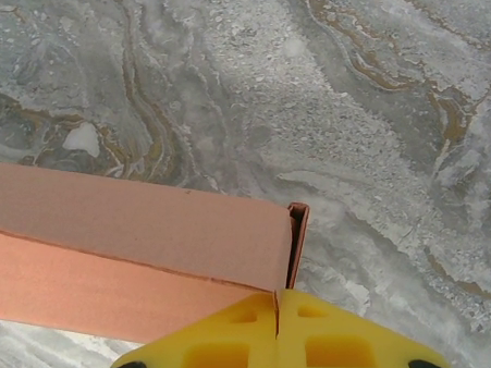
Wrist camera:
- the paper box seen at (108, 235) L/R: left
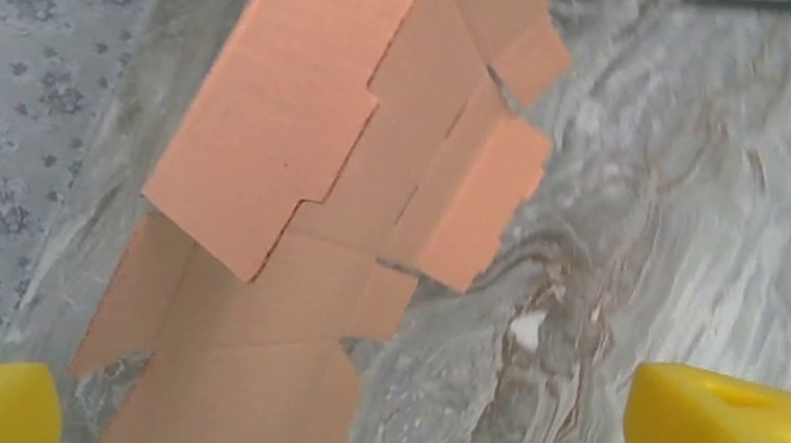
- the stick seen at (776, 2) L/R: right
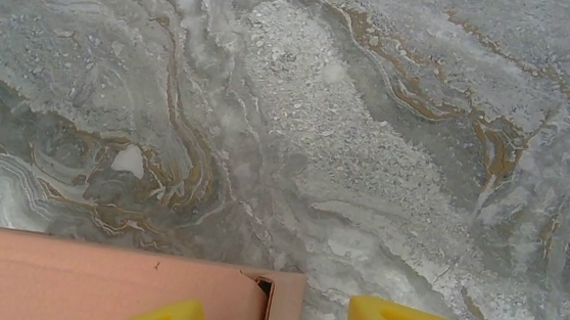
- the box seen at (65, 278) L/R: left
